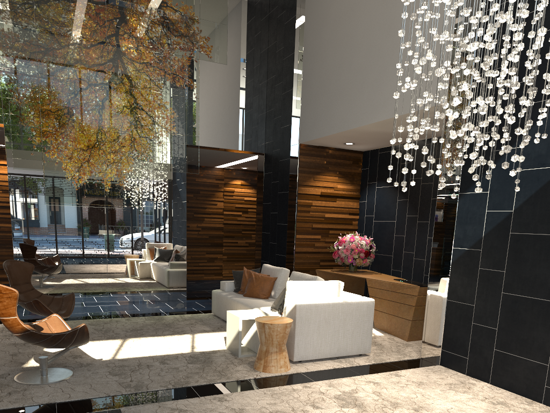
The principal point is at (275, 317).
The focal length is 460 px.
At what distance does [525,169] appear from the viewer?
4136 millimetres

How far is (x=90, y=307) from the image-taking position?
25.3 feet

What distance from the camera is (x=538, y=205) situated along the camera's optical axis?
404cm

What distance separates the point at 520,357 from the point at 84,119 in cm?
639

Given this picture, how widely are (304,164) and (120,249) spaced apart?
348cm

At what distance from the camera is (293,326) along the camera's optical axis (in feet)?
16.2

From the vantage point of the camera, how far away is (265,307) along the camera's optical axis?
5958 mm

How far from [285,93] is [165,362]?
18.1 ft

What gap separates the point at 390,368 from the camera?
16.4 ft

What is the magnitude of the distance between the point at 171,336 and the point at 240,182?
22.8 ft

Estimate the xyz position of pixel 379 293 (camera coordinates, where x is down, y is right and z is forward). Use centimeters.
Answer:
(-35, 152, 675)

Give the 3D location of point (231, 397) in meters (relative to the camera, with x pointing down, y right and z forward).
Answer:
(0.68, -0.38, 3.97)

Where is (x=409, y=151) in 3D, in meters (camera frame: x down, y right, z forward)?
(-2.58, 2.10, 7.21)

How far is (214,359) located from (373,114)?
3.73 metres

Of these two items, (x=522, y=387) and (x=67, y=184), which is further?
(x=67, y=184)

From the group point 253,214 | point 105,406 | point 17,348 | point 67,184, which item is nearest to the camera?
point 105,406

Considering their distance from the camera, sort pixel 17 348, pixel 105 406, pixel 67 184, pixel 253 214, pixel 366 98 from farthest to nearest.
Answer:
1. pixel 253 214
2. pixel 67 184
3. pixel 366 98
4. pixel 17 348
5. pixel 105 406

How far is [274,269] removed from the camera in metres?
6.77

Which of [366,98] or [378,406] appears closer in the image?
[378,406]

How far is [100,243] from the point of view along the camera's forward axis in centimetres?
791

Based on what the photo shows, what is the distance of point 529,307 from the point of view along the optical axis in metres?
4.16

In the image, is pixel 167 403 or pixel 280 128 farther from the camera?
pixel 280 128

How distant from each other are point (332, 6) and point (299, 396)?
5.79 meters
